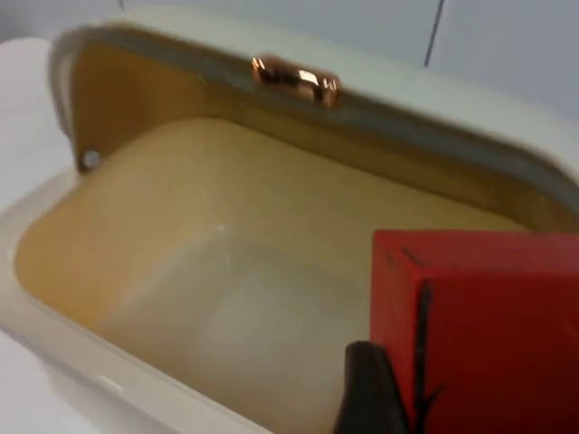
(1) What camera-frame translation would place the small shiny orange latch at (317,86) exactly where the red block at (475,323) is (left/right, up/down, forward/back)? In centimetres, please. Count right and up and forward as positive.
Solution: 1.6, -8.6, -18.1
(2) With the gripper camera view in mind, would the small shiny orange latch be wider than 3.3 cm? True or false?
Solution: False
